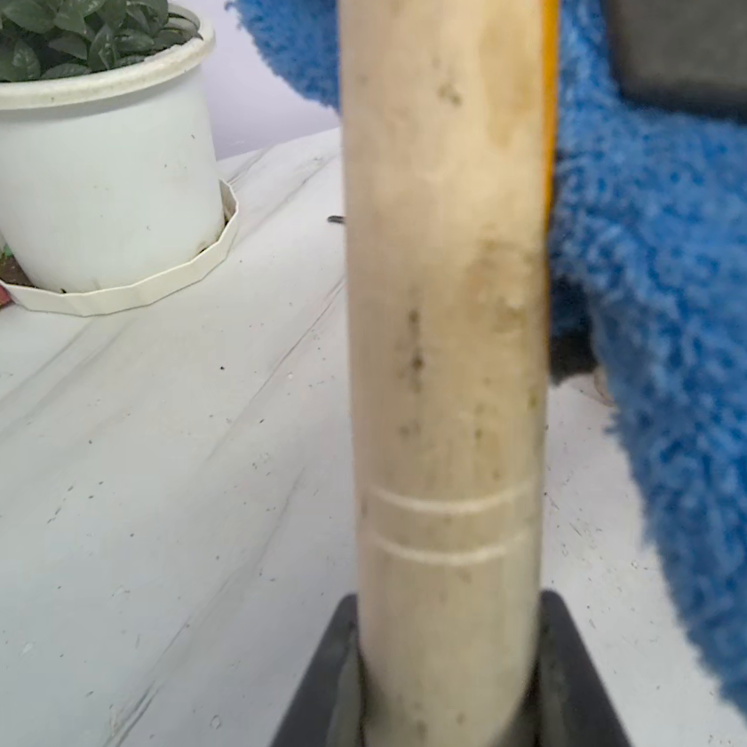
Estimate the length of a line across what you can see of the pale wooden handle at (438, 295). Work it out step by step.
Actual span ≈ 2.0 cm
Edge pixels: (349, 298), (545, 292)
Span in pixels = √((545 − 349)² + (298 − 292)²) = 196 px
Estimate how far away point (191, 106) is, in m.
0.365
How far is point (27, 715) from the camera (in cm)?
21.8
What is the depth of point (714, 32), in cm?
5.6
